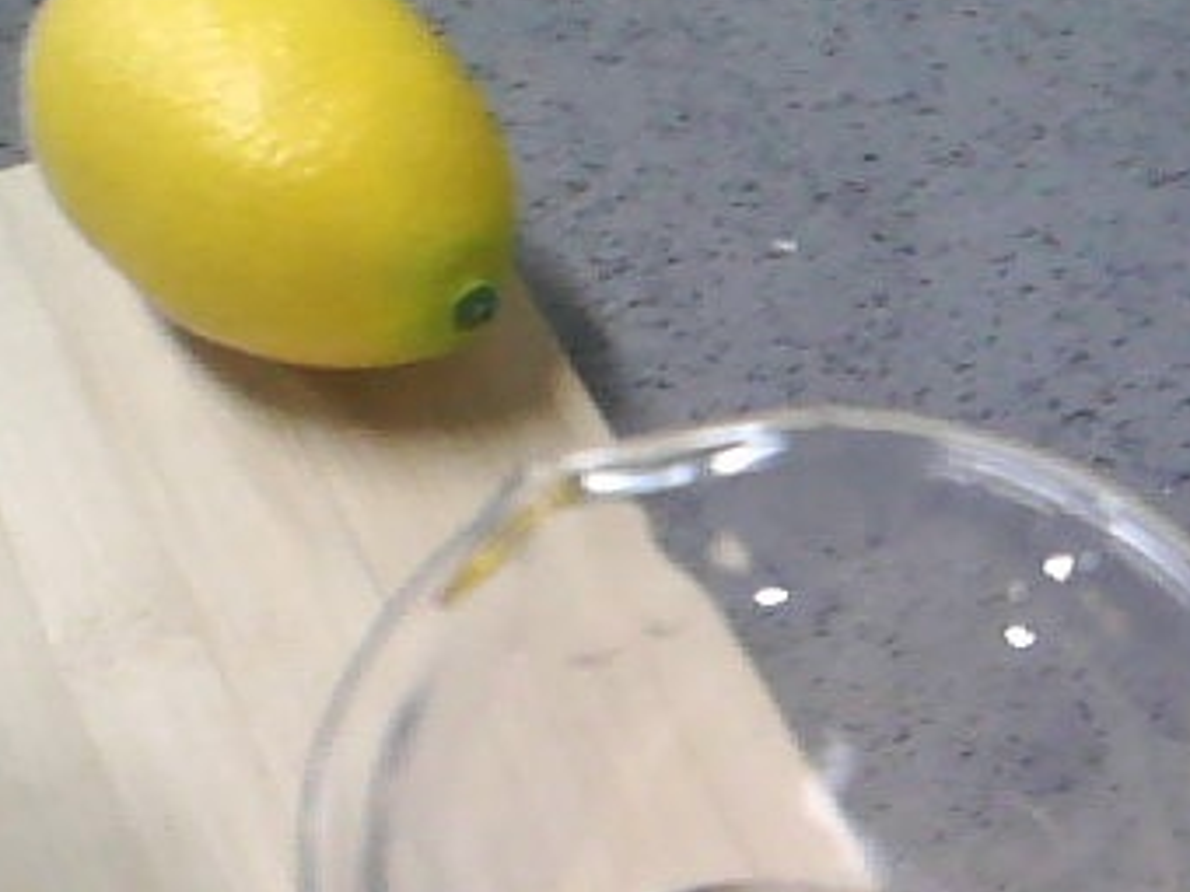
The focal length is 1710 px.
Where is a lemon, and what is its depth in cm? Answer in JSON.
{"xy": [253, 124], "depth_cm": 25.1}
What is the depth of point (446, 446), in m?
0.295
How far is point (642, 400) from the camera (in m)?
0.328
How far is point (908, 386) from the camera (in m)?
0.338
